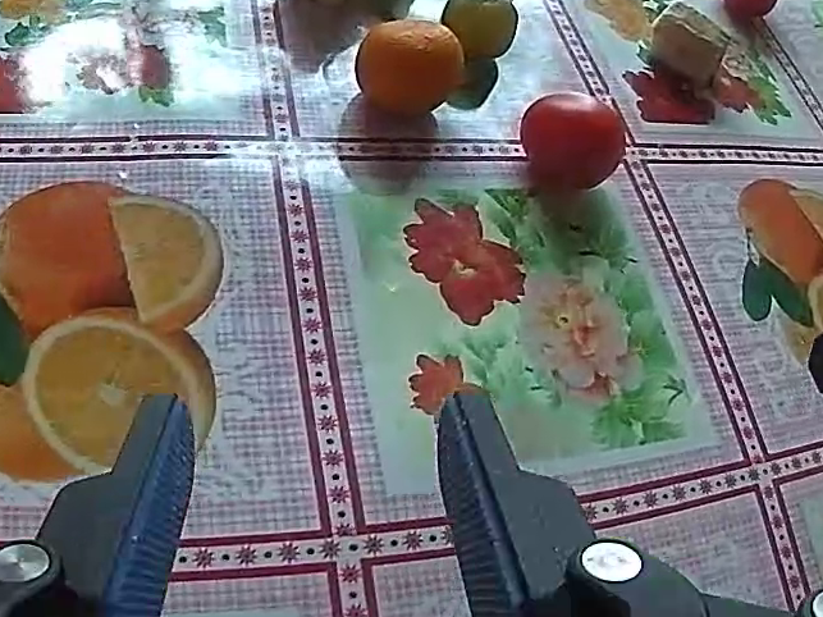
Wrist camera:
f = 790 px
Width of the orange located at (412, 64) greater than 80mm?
No.

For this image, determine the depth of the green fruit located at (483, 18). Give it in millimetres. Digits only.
272

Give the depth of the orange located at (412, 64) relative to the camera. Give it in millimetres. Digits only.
241

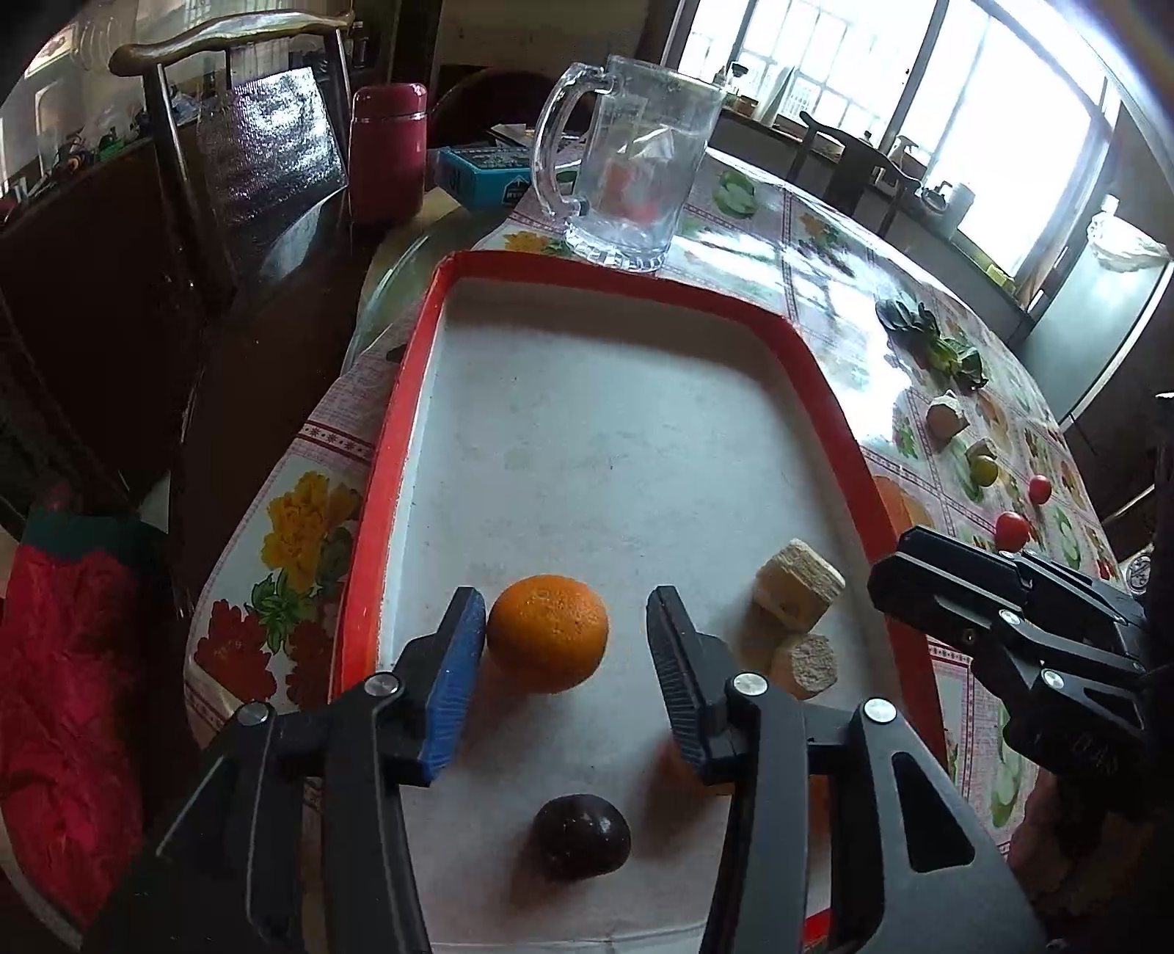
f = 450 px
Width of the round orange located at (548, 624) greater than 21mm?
Yes.

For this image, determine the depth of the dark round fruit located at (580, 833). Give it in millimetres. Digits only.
89

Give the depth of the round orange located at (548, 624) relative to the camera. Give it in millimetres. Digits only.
117

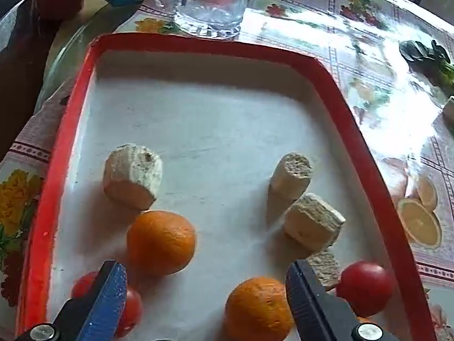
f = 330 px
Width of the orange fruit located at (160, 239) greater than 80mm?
No.

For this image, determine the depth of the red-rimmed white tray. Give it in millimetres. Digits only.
259

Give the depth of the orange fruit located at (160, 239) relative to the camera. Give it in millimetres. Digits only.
151

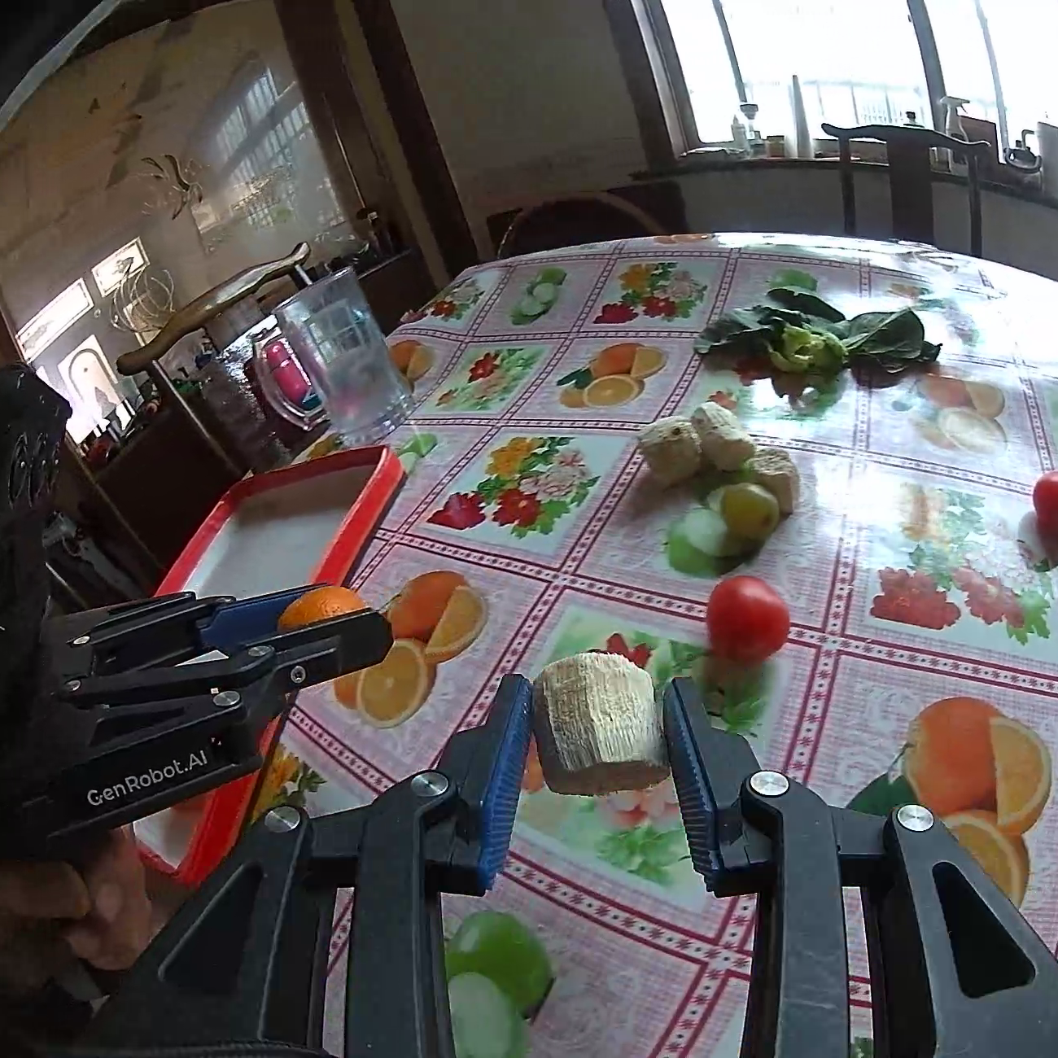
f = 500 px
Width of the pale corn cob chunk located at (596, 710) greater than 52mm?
No.

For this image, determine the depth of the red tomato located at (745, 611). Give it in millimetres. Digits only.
171

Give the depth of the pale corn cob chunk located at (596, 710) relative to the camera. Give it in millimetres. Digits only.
107

